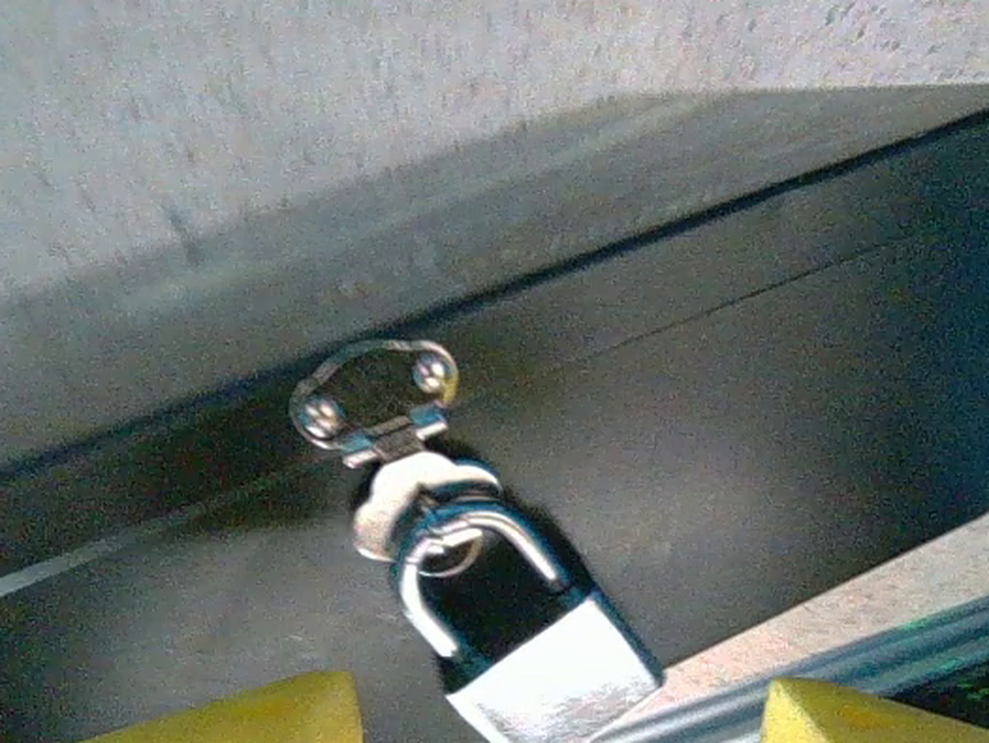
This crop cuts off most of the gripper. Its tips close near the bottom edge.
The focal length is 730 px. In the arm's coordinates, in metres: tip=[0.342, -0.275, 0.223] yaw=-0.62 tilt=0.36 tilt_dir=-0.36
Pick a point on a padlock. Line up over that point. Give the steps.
Padlock: pixel (538, 700)
Spot straight below the gripper: (500, 597)
Offset right in the picture ≈ 0.004 m
Offset up in the picture ≈ -0.016 m
Picture right, in the arm's axes = (cos(yaw), sin(yaw)) = (cos(-0.62), sin(-0.62)) = (0.814, -0.581)
Picture up, in the arm's axes = (-sin(yaw), cos(yaw)) = (0.581, 0.814)
Move = offset right · picture right + offset up · picture up = 0.004 · (0.814, -0.581) + (-0.016) · (0.581, 0.814) = (-0.006, -0.015) m
New position = tip + move = (0.342, -0.275) + (-0.006, -0.015) = (0.336, -0.290) m
Length of the move = √((-0.006)² + (-0.015)²) = 0.016 m
Lined up to begin with (within 0.02 m)? 0.016 < 0.02, so yes
